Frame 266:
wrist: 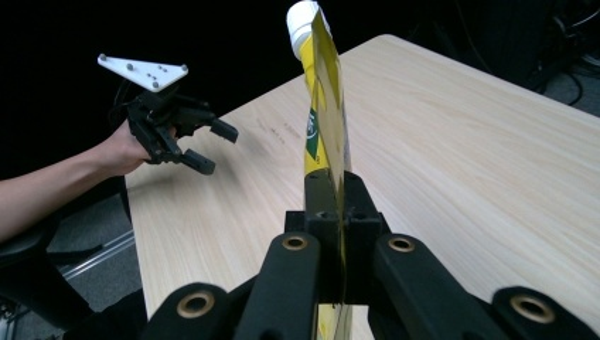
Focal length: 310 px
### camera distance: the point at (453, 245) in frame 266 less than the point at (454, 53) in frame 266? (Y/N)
Y

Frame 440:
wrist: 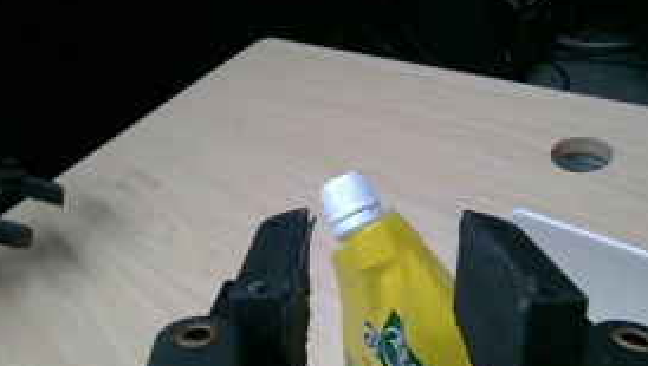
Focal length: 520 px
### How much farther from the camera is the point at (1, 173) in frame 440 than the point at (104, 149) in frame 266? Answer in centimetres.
8.0

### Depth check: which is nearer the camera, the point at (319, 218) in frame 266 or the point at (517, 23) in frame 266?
point at (319, 218) in frame 266

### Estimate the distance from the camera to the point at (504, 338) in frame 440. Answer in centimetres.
7.6

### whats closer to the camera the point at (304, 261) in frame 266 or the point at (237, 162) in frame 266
point at (304, 261) in frame 266

